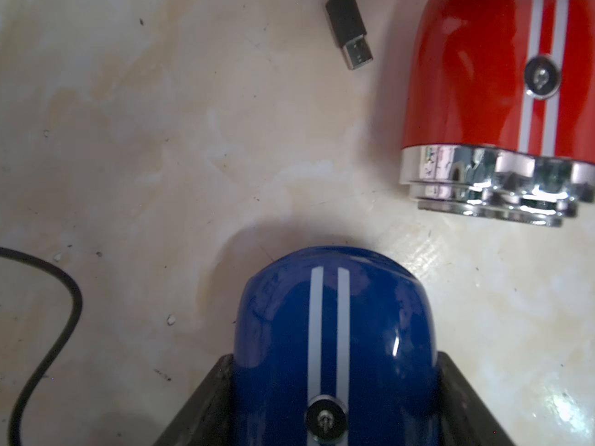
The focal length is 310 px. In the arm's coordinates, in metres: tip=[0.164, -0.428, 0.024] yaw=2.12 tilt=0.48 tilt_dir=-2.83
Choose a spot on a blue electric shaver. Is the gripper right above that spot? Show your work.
Blue electric shaver: pixel (332, 319)
Spot straight below the gripper: (327, 377)
Gap right in the image ≈ -0.002 m
Gap up in the image ≈ 0.026 m
Image right, in the arm's axes = (cos(yaw), sin(yaw)) = (cos(2.12), sin(2.12)) = (-0.522, 0.853)
Image up, in the arm's axes = (-sin(yaw), cos(yaw)) = (-0.853, -0.522)
Move = gap right · image right + gap up · image up = -0.002 · (-0.522, 0.853) + 0.026 · (-0.853, -0.522) = (-0.021, -0.015) m
Goal = tip + move = (0.164, -0.428) + (-0.021, -0.015) = (0.143, -0.443) m
Length of the move = √((-0.021)² + (-0.015)²) = 0.026 m
Lined up (within 0.02 m)? 0.026 ≥ 0.02, so no
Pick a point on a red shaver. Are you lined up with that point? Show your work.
Red shaver: pixel (494, 72)
Spot straight below the gripper: (327, 377)
Gap right in the image ≈ 0.041 m
Gap up in the image ≈ 0.082 m
Image right, in the arm's axes = (cos(yaw), sin(yaw)) = (cos(2.12), sin(2.12)) = (-0.522, 0.853)
Image up, in the arm's axes = (-sin(yaw), cos(yaw)) = (-0.853, -0.522)
Move = gap right · image right + gap up · image up = 0.041 · (-0.522, 0.853) + 0.082 · (-0.853, -0.522) = (-0.091, -0.008) m
Goal = tip + move = (0.164, -0.428) + (-0.091, -0.008) = (0.073, -0.436) m
Length of the move = √((-0.091)² + (-0.008)²) = 0.091 m
Lined up (within 0.02 m)? 0.091 ≥ 0.02, so no
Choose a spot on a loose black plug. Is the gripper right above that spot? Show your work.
Loose black plug: pixel (348, 30)
Spot straight below the gripper: (327, 377)
Gap right in the image ≈ 0.009 m
Gap up in the image ≈ 0.105 m
Image right, in the arm's axes = (cos(yaw), sin(yaw)) = (cos(2.12), sin(2.12)) = (-0.522, 0.853)
Image up, in the arm's axes = (-sin(yaw), cos(yaw)) = (-0.853, -0.522)
Move = gap right · image right + gap up · image up = 0.009 · (-0.522, 0.853) + 0.105 · (-0.853, -0.522) = (-0.094, -0.047) m
Goal = tip + move = (0.164, -0.428) + (-0.094, -0.047) = (0.070, -0.475) m
Length of the move = √((-0.094)² + (-0.047)²) = 0.105 m
Lined up (within 0.02 m)? 0.105 ≥ 0.02, so no
